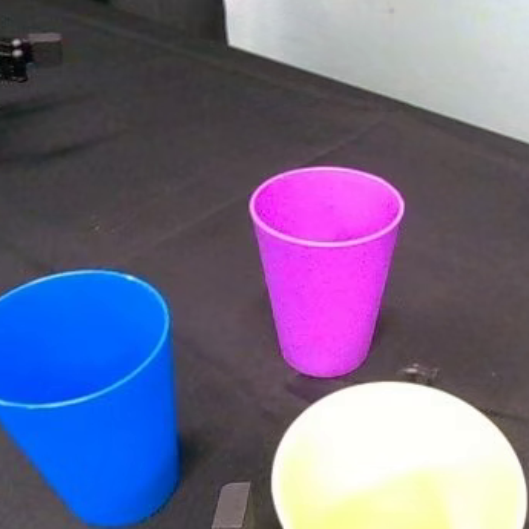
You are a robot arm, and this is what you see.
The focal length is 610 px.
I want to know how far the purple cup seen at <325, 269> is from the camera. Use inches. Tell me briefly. Close to 9.2 in.
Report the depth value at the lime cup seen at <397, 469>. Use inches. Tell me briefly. Somewhere near 7.4 in.
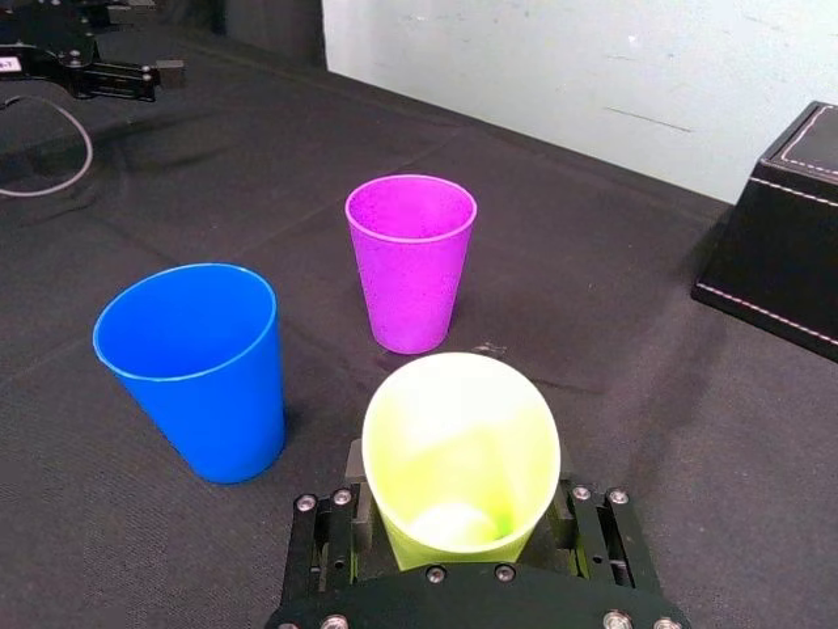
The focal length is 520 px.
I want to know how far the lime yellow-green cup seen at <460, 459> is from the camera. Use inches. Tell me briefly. Close to 7.5 in.
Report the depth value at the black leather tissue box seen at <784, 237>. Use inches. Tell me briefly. Somewhere near 10.9 in.
